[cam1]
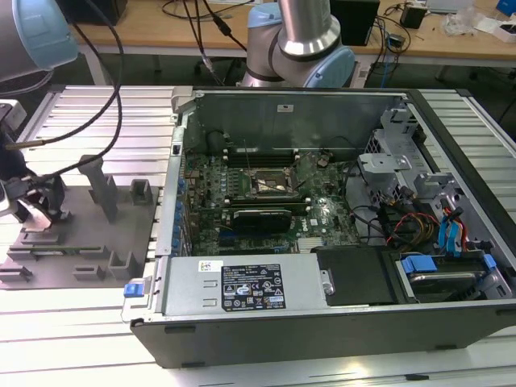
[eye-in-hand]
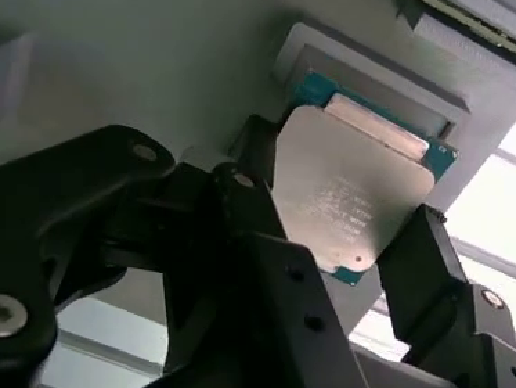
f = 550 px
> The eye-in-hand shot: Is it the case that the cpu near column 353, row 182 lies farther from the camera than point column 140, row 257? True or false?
True.
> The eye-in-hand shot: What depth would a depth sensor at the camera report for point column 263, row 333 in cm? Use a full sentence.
From the look of it, point column 263, row 333 is 7.5 centimeters from the camera.
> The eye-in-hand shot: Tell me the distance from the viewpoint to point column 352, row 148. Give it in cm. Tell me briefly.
The depth of point column 352, row 148 is 13.7 centimeters.
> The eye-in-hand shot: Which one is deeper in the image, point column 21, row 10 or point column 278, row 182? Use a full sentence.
For point column 278, row 182 versus point column 21, row 10, the deeper object is point column 21, row 10.
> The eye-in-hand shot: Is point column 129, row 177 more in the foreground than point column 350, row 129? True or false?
True.
